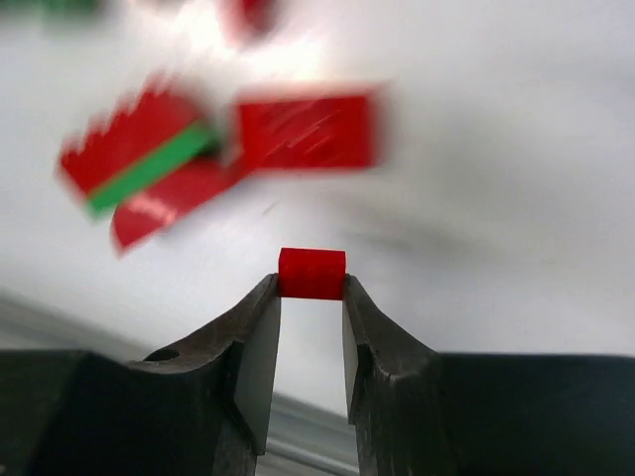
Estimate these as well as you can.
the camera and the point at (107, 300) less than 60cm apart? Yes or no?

Yes.

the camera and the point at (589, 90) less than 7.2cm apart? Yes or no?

No.

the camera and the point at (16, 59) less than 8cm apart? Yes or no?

No.

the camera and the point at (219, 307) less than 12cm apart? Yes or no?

No.

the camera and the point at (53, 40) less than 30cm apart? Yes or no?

Yes.

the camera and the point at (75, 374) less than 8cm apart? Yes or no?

Yes.

